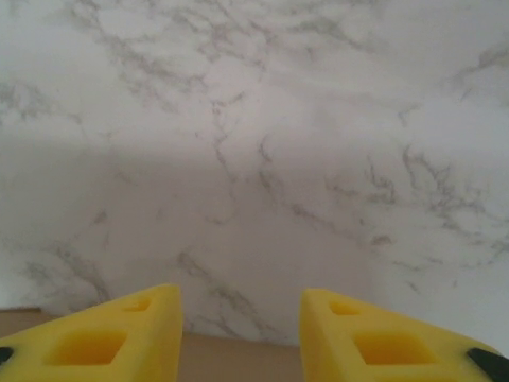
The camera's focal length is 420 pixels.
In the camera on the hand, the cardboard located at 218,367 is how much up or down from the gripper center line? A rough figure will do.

147 millimetres down

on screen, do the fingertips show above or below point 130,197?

below

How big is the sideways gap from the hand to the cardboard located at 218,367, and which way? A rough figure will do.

13 millimetres to the left

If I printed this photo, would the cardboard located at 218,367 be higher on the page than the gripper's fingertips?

no

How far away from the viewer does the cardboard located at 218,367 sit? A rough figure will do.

242 millimetres

